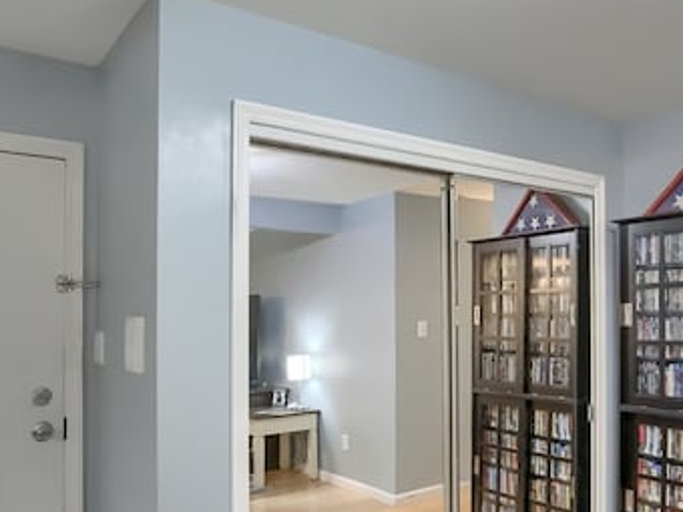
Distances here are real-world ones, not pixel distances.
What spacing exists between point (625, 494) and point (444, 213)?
165 centimetres

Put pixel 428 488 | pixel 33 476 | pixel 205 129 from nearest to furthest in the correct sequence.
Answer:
pixel 205 129 → pixel 33 476 → pixel 428 488

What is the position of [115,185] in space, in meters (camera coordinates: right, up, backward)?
(-0.77, 0.24, -2.37)

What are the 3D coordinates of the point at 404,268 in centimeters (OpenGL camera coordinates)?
(32, -6, -320)

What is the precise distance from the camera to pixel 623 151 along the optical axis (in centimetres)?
326

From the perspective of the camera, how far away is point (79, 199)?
8.48 feet

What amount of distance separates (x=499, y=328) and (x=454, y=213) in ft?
2.83

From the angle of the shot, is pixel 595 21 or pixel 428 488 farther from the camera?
pixel 428 488

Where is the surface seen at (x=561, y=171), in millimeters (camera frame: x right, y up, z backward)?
(1031, 391, -2974)

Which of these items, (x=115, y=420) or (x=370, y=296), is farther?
(x=370, y=296)

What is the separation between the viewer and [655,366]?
2865mm

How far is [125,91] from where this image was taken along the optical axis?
229 centimetres

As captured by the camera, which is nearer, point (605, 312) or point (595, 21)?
point (595, 21)

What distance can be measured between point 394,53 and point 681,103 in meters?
1.46

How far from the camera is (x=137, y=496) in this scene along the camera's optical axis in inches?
81.0

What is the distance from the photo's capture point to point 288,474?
279cm

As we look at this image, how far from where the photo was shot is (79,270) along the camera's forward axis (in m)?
2.57

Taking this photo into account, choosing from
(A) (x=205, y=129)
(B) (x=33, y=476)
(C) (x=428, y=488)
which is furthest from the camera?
(C) (x=428, y=488)

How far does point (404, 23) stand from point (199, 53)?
67 cm

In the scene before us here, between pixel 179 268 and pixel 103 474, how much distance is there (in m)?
0.95

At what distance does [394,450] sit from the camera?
10.7 ft

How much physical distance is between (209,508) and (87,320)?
38.5 inches

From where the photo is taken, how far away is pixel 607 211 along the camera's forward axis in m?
3.14
